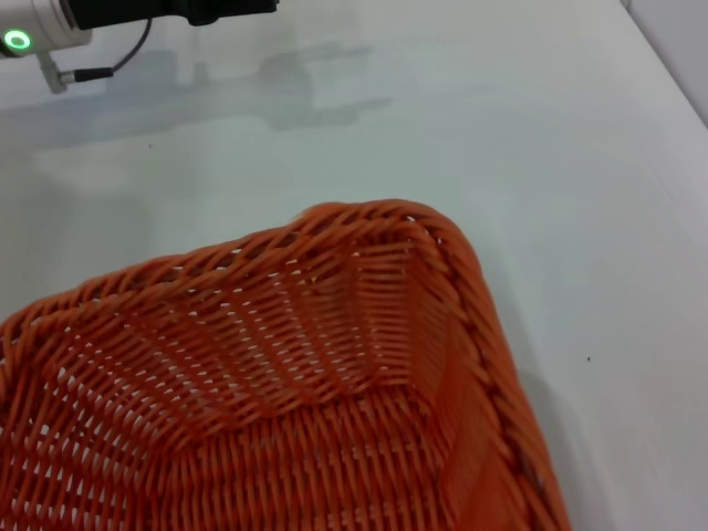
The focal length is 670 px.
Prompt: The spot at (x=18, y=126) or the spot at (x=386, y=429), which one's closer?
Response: the spot at (x=386, y=429)

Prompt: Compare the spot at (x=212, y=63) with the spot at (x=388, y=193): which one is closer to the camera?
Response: the spot at (x=388, y=193)

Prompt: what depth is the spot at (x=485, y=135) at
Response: about 18.2 in

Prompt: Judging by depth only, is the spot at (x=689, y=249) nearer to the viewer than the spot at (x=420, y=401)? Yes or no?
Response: no

